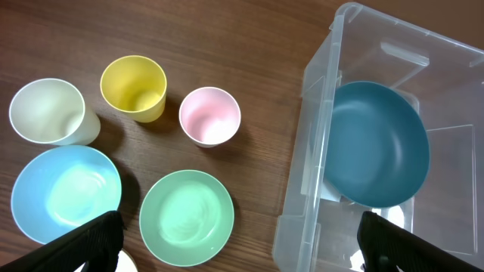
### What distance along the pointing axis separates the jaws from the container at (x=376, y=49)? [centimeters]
33.4 cm

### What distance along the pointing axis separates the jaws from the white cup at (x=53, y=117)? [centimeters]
23.2 cm

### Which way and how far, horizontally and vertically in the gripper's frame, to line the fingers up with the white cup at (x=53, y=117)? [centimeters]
Left 25.4 cm; down 4.8 cm

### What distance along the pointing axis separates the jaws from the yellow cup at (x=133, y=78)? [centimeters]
27.2 cm

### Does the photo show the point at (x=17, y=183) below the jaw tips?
No

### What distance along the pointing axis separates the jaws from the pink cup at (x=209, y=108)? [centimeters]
27.7 cm

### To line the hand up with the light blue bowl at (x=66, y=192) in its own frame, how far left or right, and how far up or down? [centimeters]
Left 24.0 cm; down 14.1 cm

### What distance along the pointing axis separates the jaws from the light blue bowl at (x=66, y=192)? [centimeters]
19.2 cm

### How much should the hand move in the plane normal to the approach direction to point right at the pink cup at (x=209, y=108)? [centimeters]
Left 5.0 cm; down 5.2 cm

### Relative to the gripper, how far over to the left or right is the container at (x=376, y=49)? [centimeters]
Right 21.0 cm

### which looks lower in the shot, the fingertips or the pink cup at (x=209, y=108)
The fingertips

